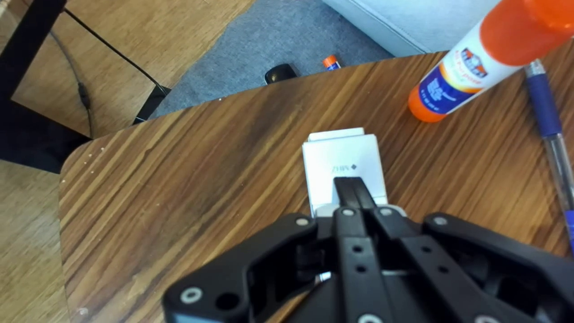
**Question:** Along the viewing direction, how far away is point 109,124? Answer in mm.
**Answer:** 1205

**Question:** How far is point 371,15 from me, looking through this camera? Answer in mm.
**Answer:** 630

**Question:** What depth would a depth sensor at the camera report for point 335,84? Answer in mm.
**Answer:** 214

**Question:** how far away is point 193,176 from the camera in this shot
Answer in mm.
**Answer:** 201

**Question:** Checking: how far is point 89,98 from my camera right now? Answer in mm.
**Answer:** 1223

**Question:** Tell me the distance from the viewpoint to point 508,102. Answer in mm.
**Answer:** 212

**Question:** So how far is point 371,15 from point 124,237? Answer in mm.
**Answer:** 602

